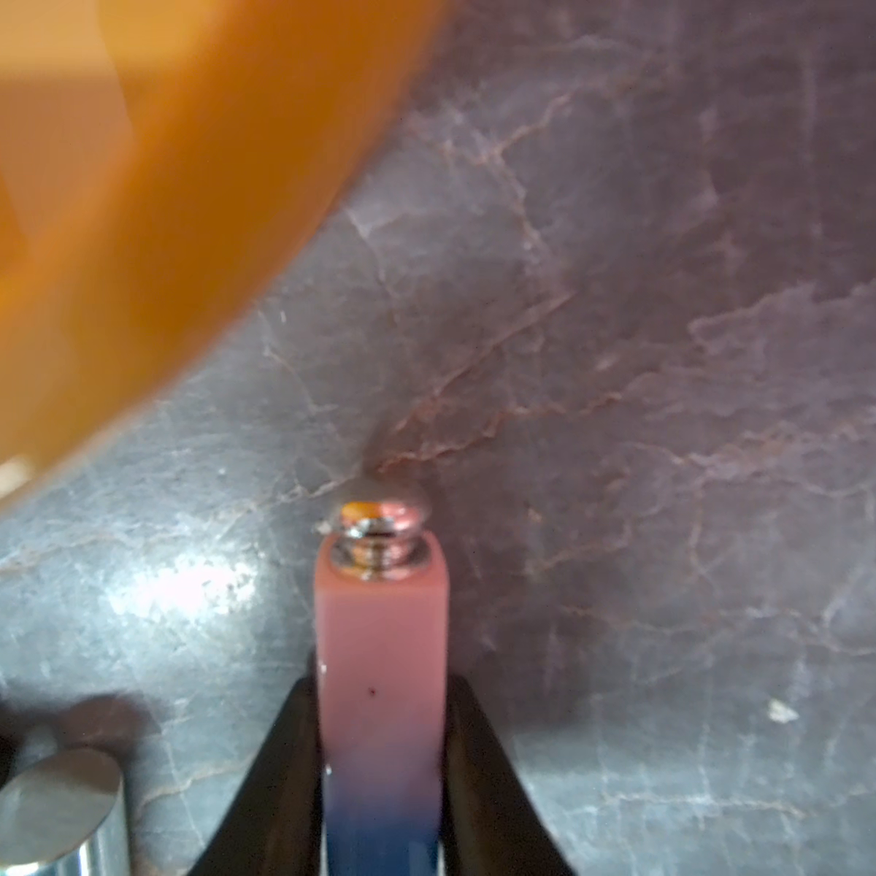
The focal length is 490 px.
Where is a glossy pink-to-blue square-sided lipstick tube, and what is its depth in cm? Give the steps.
Position in the image: (382, 576)
Edges: (317, 678), (445, 678)
Apparent span = 445 - 317 = 128 px
True span: about 1.9 cm
Distance from the camera = focal length * true span / apparent span = 490 * 1.9 / 128 = 7.3 cm
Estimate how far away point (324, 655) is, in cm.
7.3
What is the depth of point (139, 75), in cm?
7.3
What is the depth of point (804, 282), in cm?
8.0
